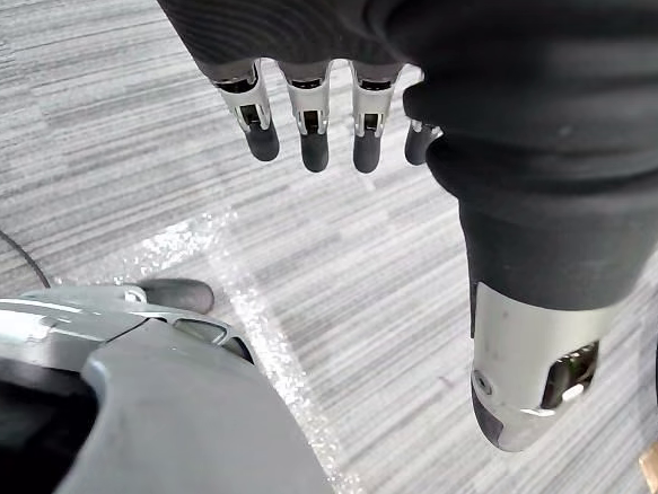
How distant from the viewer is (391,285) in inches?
24.46

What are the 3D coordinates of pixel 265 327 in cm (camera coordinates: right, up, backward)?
(-9.9, -12.8, -54.7)

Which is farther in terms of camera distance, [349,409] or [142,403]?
[349,409]

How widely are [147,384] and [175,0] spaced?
0.110 m

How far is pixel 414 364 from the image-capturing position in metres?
0.631

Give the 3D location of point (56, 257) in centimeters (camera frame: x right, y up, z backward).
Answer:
(-35.5, -1.4, -47.1)

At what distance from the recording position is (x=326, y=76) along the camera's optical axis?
0.469 ft

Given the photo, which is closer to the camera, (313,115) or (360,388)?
(313,115)

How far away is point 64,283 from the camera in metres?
0.470

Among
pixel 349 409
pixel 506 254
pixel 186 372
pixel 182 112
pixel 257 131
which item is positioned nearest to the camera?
pixel 506 254

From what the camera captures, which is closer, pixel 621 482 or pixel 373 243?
pixel 373 243

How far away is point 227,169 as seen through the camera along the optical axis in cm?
53.7

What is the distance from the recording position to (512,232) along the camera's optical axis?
0.061m

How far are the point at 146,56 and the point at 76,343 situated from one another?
1.646ft

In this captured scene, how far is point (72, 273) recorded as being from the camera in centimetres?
47.4

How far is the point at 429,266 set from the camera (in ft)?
2.128

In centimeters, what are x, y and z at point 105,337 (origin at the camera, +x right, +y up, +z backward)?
(-9.7, -4.0, -15.5)

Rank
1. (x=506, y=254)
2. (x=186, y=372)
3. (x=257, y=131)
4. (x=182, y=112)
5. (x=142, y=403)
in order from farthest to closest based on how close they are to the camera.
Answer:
(x=182, y=112) → (x=257, y=131) → (x=186, y=372) → (x=142, y=403) → (x=506, y=254)

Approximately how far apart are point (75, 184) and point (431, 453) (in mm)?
732

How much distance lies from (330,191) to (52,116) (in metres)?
0.394

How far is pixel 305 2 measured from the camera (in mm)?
73

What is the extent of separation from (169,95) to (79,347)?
469mm

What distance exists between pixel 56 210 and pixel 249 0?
0.526 m
